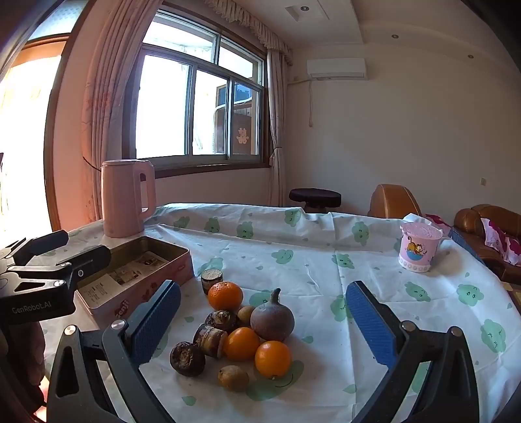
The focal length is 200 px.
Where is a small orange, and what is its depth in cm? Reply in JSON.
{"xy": [225, 295], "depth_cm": 24.1}
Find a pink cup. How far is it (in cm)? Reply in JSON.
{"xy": [420, 238], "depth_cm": 30.3}
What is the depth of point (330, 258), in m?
0.396
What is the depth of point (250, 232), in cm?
49.7
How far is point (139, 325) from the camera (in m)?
0.064
